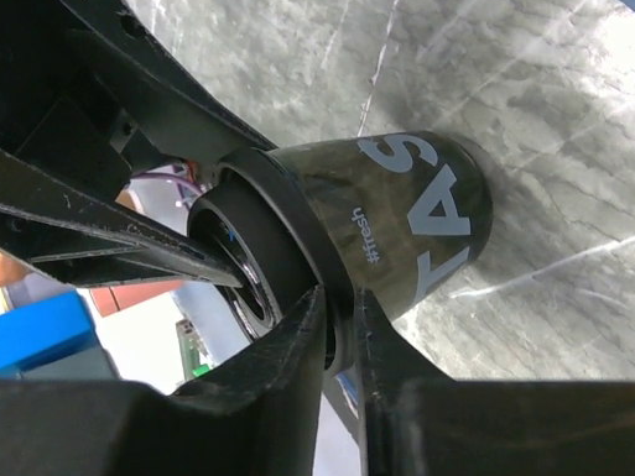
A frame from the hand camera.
Query: Which lies at a shorter distance from the camera: the spot at column 369, row 66 or the spot at column 425, row 284?
Result: spot at column 425, row 284
Query: Depth of the spot at column 492, row 29 from the viewer in centimeters? Just the number.
Result: 17.6
Query: Could you estimate how far the spot at column 343, row 72 is from the camera in centimeters? Just the number.
Result: 26.3
Query: Of the spot at column 376, row 16 and the spot at column 630, row 265, which sits deeper in the scene?
Result: spot at column 376, row 16
Query: Give the depth of the spot at column 160, row 238 relative to the camera. I need it in centimeters. Just the number.
Result: 17.4
